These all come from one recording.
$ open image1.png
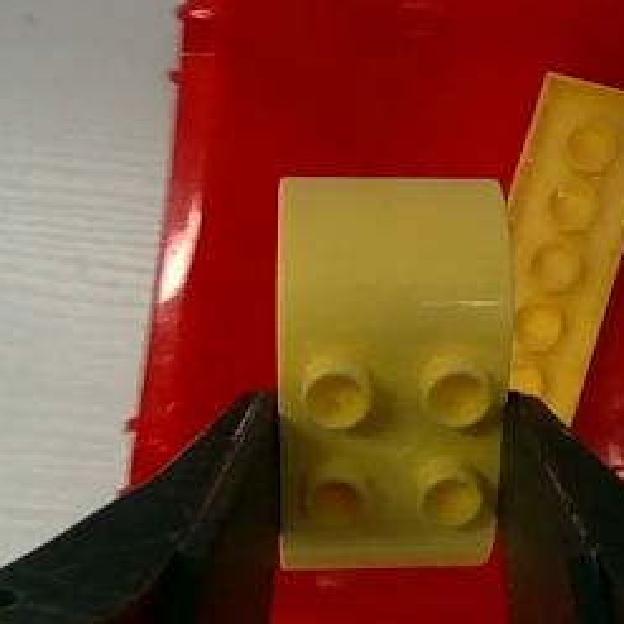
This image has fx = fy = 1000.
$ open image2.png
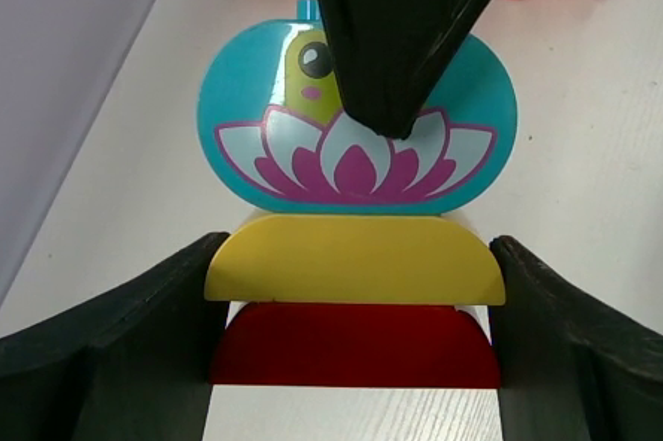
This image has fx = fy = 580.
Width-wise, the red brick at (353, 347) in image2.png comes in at 1.7 centimeters.
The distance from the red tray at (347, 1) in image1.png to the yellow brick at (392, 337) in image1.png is 14.3 centimeters.
